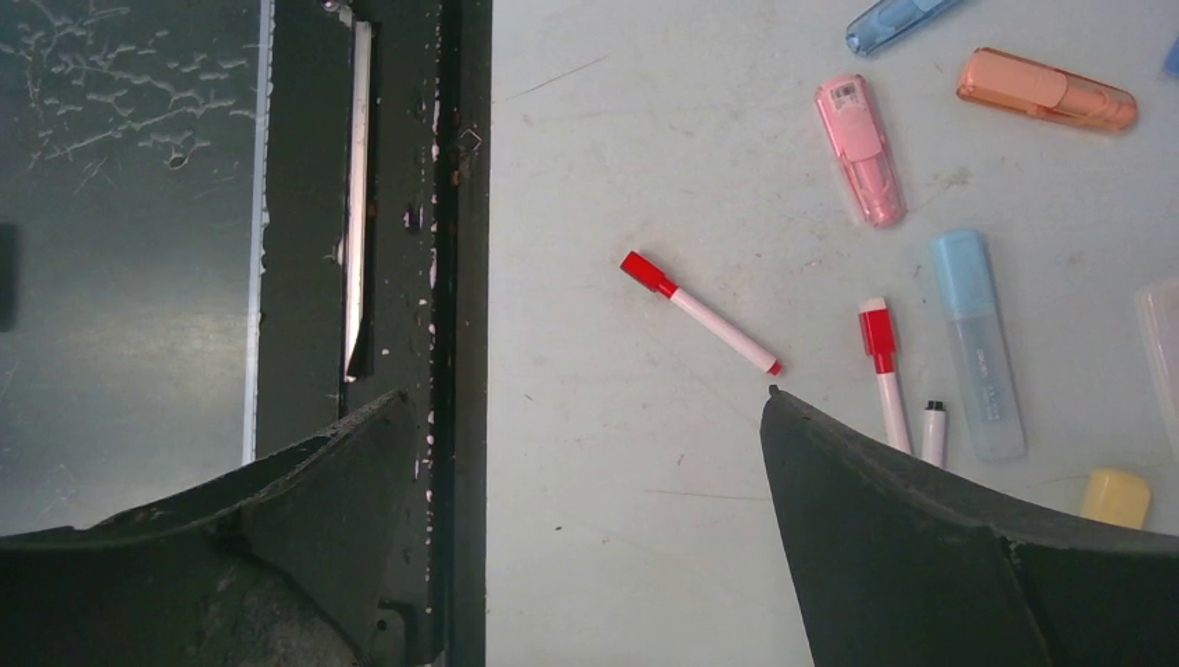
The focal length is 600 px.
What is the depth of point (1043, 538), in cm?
6.2
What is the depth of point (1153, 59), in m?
0.31
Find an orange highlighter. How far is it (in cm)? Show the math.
Location: (1008, 82)
Endpoints: (1042, 118), (1055, 68)
Apparent size = √((1055 − 1042)² + (118 − 68)²) = 52 px
True size ≈ 2.5 cm
Depth = focal length × true size / apparent size = 600 × 2.5 / 52 = 28.8 cm
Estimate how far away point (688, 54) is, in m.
0.35
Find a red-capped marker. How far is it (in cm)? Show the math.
Location: (644, 271)
Endpoints: (626, 259), (781, 370)
Apparent size = √((781 − 626)² + (370 − 259)²) = 191 px
True size ≈ 10.5 cm
Depth = focal length × true size / apparent size = 600 × 10.5 / 191 = 33.0 cm
